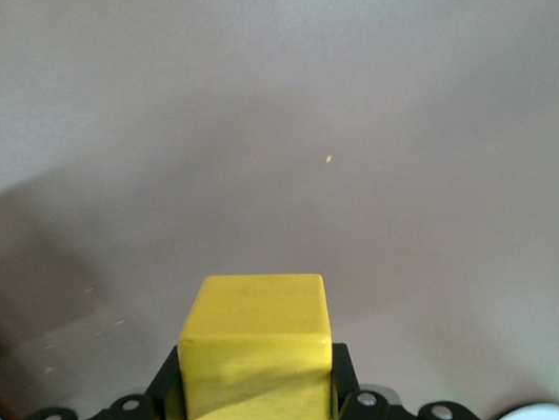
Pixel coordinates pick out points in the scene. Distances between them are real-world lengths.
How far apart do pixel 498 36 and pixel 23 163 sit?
0.481m

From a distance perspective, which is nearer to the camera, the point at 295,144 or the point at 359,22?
the point at 359,22

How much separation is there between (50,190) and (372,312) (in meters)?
0.387

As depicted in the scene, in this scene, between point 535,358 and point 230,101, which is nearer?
point 230,101

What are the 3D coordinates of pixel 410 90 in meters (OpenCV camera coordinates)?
(0.128, -0.118, 0.398)

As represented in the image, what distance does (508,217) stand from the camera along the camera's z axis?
1.486 feet

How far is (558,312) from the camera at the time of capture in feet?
1.656

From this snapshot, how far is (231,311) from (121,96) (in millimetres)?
316

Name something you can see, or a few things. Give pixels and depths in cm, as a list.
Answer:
- yellow cube [255,361]: 12.8 cm

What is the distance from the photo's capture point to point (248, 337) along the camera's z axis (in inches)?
5.04

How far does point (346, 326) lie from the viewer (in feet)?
1.646

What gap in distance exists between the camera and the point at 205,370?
130 millimetres

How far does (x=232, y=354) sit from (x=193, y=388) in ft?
0.063

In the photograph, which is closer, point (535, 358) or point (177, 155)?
point (177, 155)

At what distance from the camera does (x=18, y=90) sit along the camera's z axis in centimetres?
38.6

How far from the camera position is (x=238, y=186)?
0.429 m

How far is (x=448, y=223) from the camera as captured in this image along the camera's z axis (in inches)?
17.84

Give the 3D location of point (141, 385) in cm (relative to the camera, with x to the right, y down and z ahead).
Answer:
(-17.9, 22.8, 52.5)
